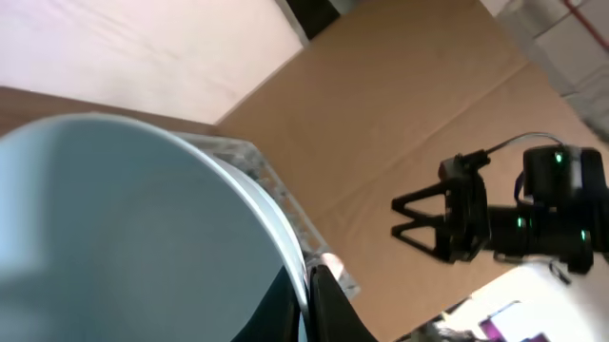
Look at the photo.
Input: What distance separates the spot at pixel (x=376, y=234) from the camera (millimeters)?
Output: 865 millimeters
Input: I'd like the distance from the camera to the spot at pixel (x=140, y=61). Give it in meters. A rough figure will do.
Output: 0.52 meters
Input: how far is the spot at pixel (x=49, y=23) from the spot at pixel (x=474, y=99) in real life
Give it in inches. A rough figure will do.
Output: 34 inches
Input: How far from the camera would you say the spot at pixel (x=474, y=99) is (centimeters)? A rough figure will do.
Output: 79 centimeters
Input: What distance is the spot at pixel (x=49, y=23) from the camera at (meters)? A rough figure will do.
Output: 0.37 meters
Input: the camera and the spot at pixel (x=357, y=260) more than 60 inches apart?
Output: no
